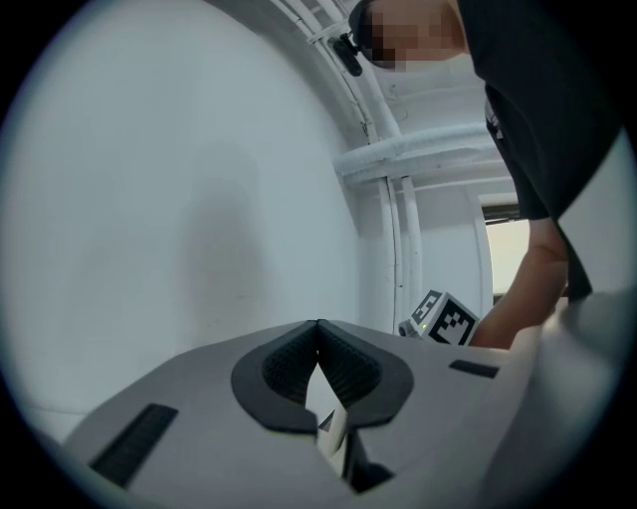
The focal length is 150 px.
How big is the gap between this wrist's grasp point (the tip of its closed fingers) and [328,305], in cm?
79.1

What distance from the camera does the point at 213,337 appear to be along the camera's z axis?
324 mm

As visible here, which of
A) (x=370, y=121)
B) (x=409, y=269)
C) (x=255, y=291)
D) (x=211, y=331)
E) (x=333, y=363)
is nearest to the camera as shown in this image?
(x=333, y=363)

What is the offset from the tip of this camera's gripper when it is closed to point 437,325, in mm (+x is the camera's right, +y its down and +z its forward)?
(128, 30, 26)

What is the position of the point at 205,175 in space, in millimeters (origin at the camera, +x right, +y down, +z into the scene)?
(-322, -223, 341)

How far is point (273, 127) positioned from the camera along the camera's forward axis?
22.23 inches

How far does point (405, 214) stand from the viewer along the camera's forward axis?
1087 millimetres

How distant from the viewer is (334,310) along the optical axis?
0.907 meters

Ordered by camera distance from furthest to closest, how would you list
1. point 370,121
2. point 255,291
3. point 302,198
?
point 370,121, point 302,198, point 255,291

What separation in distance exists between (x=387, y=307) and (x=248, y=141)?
4.124 ft

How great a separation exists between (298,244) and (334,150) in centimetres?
98.5

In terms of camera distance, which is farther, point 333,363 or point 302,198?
point 302,198

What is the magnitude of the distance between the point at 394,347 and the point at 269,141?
763 millimetres

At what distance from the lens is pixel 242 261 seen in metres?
0.438

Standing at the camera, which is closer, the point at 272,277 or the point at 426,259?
the point at 272,277

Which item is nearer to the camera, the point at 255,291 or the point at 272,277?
the point at 255,291

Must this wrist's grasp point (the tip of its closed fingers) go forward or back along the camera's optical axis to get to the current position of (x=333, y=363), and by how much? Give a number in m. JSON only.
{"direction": "back", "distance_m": 0.025}

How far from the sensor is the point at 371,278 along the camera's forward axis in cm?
130.4

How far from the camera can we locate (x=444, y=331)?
5.20 inches

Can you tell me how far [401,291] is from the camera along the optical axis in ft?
3.207

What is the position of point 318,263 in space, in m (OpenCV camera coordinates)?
(0.003, 0.057, 0.797)

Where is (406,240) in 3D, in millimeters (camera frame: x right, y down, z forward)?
(678, -102, 1056)

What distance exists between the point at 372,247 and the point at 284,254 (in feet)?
3.237

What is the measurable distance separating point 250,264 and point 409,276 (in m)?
1.026

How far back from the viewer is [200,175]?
1.077ft

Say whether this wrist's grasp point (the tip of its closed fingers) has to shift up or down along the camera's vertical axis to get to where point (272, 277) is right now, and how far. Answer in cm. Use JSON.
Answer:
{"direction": "down", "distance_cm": 3.7}

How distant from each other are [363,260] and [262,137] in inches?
47.64
